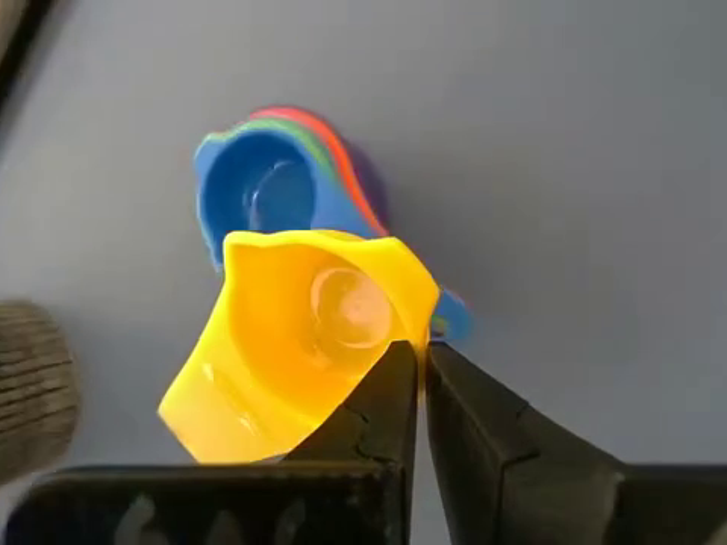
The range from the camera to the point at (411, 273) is 11 centimetres.
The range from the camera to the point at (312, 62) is 28 centimetres.
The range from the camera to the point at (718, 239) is 21 centimetres.
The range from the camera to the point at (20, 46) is 36 centimetres.
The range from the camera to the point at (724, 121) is 20 centimetres.
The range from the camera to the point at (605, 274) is 22 centimetres.
